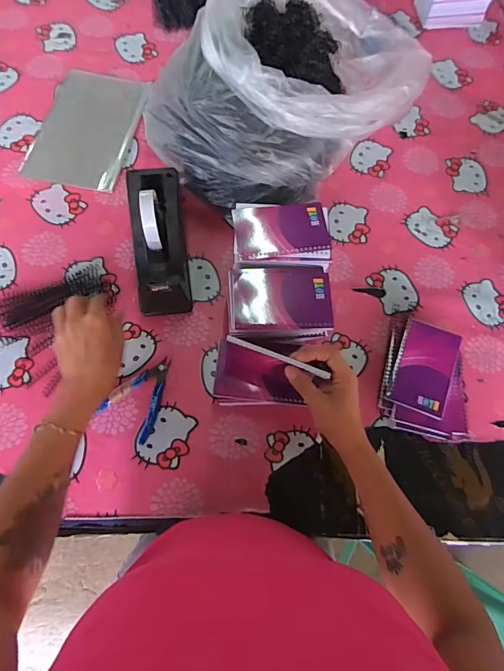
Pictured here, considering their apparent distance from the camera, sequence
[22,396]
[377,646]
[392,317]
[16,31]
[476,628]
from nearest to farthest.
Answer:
[377,646]
[476,628]
[22,396]
[392,317]
[16,31]

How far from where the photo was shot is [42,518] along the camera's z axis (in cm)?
40.8

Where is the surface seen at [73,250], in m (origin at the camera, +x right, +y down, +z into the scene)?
(-0.293, -0.140, 0.663)

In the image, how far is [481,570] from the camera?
4.961ft

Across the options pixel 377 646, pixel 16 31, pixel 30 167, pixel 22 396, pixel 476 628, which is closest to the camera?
pixel 377 646

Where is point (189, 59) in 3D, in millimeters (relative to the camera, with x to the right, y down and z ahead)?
(-92, -402, 587)

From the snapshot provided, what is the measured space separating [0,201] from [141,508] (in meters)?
0.560

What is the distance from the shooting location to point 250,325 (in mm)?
538

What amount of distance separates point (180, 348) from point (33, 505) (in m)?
0.285

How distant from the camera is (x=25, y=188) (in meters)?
0.700

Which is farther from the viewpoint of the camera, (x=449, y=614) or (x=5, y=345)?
(x=5, y=345)

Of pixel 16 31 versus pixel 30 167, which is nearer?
pixel 30 167

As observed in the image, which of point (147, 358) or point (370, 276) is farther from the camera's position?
point (370, 276)

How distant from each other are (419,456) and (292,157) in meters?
0.482

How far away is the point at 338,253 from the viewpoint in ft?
2.275

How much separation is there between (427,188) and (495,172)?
0.148 meters

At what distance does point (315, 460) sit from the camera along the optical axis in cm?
57.7

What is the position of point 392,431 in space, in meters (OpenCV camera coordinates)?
(0.208, 0.142, 0.596)

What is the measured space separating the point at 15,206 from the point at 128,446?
454 millimetres

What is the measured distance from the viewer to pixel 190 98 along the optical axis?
21.84 inches

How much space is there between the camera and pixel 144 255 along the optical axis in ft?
1.912

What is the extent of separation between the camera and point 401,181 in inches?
29.32

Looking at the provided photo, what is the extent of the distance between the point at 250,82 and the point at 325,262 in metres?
0.253
